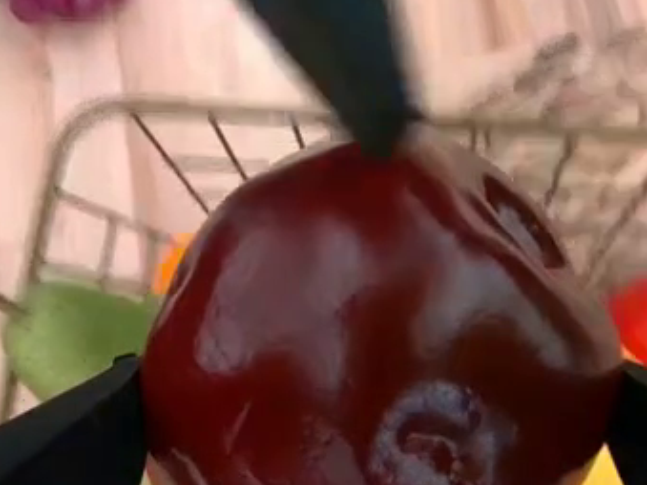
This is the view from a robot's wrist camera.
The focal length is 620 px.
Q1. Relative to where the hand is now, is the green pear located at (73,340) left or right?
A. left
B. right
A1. A.

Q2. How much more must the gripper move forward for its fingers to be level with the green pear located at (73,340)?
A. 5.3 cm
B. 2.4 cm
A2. A.

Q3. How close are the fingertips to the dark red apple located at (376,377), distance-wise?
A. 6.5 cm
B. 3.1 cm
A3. B.

